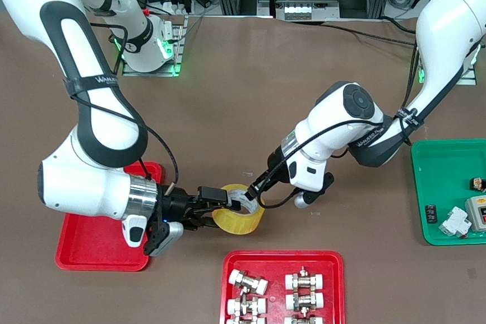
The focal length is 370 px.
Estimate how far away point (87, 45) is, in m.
0.559
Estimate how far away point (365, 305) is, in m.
1.019
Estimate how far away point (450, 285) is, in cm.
103.4
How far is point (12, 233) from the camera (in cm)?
108.9
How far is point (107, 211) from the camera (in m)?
0.644
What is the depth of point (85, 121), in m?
0.545
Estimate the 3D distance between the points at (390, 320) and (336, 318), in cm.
15.0
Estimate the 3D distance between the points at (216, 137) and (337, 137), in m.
0.659
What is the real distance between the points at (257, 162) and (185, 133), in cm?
26.1
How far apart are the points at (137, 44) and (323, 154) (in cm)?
83.2
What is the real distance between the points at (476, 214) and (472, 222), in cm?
2.5
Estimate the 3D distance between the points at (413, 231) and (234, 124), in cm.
66.4
